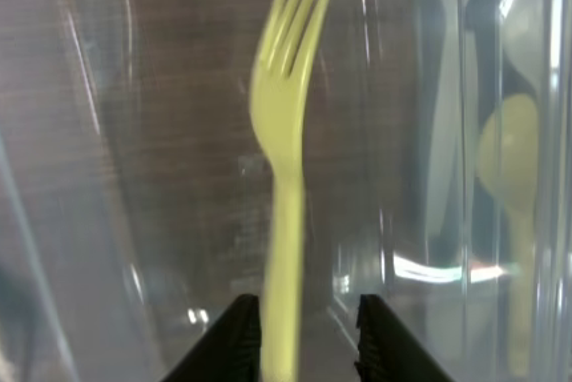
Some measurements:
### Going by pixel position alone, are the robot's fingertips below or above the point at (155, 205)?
In the 2D image, the robot's fingertips are below the point at (155, 205).

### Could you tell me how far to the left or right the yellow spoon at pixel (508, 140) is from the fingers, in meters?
About 0.095m right, I think.

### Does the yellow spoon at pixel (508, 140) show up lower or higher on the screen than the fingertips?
In the picture, the yellow spoon at pixel (508, 140) appears higher than the fingertips.

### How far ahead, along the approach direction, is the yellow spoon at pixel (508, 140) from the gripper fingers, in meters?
Approximately 0.121m.

